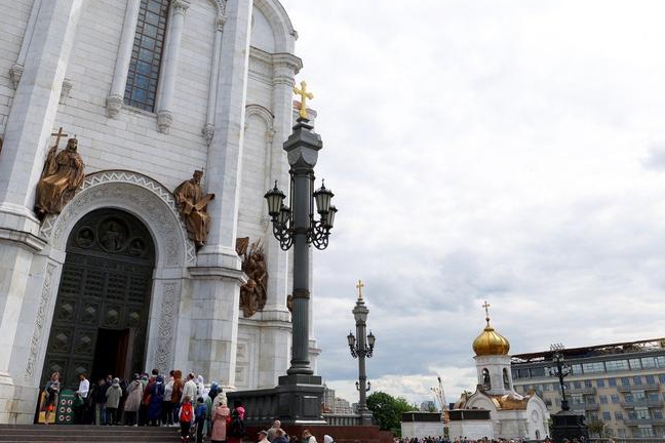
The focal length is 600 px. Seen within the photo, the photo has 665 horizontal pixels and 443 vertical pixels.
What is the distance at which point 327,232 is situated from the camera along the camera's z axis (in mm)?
12102

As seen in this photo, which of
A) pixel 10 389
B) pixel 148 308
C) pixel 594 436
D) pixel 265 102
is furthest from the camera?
pixel 594 436

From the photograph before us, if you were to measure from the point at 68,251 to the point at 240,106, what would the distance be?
624 centimetres

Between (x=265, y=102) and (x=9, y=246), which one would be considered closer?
(x=9, y=246)

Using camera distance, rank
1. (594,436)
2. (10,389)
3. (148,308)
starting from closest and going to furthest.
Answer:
(10,389), (148,308), (594,436)

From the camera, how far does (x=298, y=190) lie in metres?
12.3

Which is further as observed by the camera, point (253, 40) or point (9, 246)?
point (253, 40)

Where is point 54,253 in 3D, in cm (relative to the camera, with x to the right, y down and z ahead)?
(-651, 66, 1585)

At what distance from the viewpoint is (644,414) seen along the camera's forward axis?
196 feet

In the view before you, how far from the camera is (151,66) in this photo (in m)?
18.8

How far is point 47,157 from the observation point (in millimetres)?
15781

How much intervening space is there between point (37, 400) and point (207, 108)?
28.9 ft

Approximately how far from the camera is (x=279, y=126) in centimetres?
2256

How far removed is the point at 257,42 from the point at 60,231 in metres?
11.0

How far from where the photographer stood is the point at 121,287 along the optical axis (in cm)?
1693

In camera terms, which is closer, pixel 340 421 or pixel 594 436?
pixel 340 421

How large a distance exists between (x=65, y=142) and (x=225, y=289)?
218 inches

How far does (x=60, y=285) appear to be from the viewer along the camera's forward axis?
1607 centimetres

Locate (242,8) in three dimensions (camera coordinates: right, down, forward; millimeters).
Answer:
(-2923, -7191, 20095)

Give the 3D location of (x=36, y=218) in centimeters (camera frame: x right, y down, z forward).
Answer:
(-670, -18, 1524)

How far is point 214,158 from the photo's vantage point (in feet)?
60.3

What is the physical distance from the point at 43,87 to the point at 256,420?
9.59 m

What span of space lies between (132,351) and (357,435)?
24.2 ft
